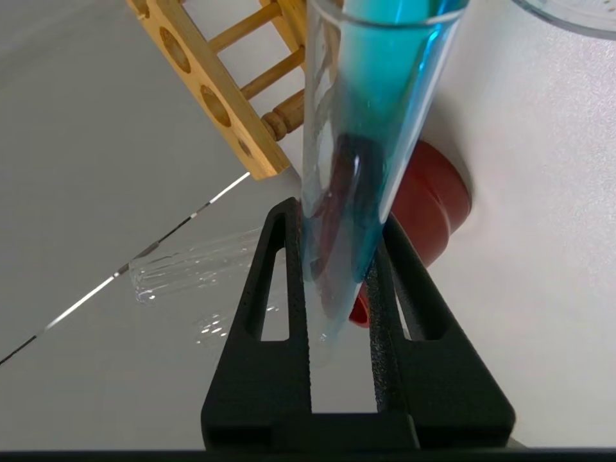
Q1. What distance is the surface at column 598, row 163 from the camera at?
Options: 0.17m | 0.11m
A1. 0.17m

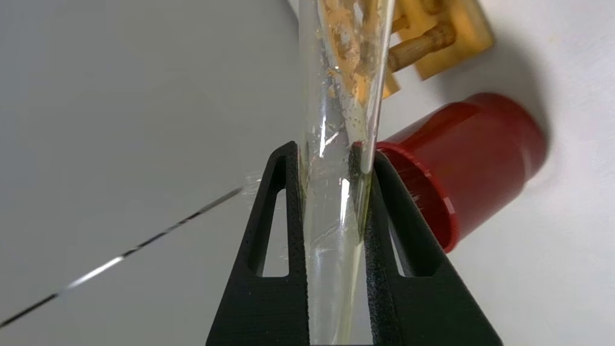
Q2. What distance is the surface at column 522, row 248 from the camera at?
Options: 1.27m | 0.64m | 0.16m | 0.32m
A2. 0.32m

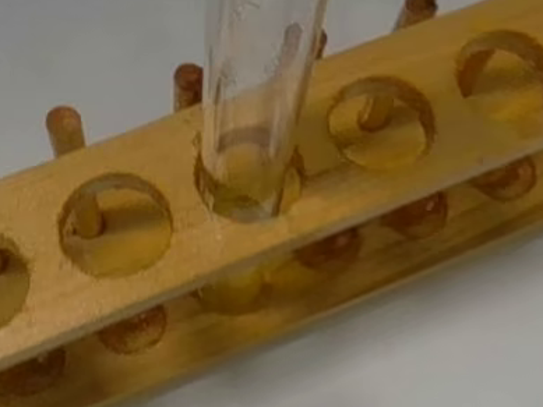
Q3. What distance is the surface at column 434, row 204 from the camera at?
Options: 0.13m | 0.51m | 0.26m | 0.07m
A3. 0.26m

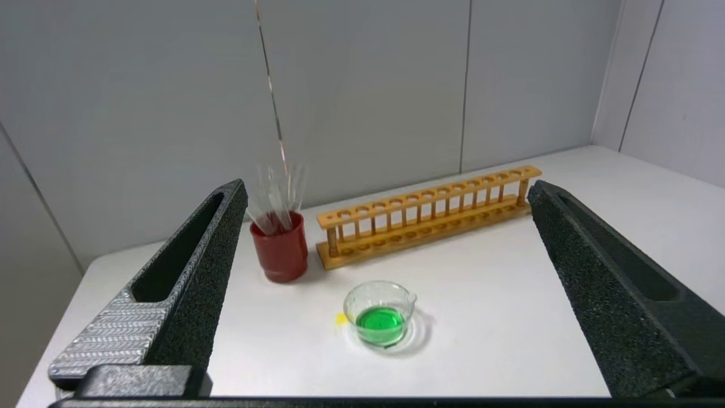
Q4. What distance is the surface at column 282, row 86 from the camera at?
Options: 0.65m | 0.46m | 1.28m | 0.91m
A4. 0.65m

